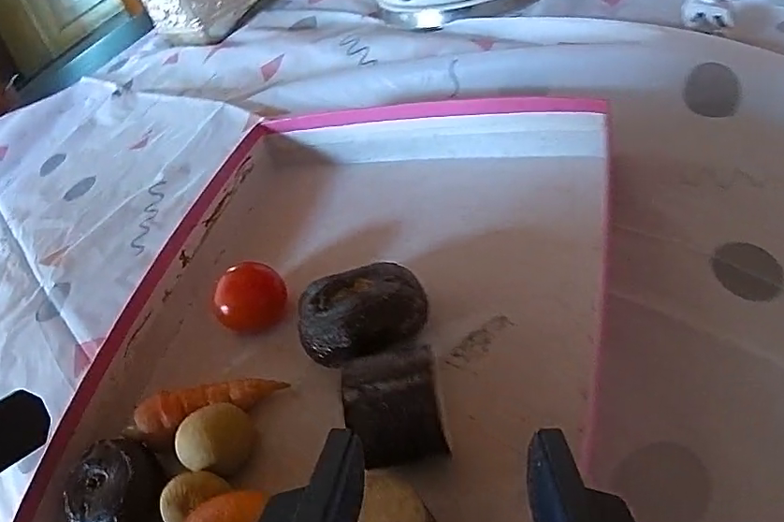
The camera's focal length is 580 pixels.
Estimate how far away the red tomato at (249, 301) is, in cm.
22.7
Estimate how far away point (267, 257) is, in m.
0.260
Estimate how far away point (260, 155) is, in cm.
29.5
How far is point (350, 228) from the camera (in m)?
0.259
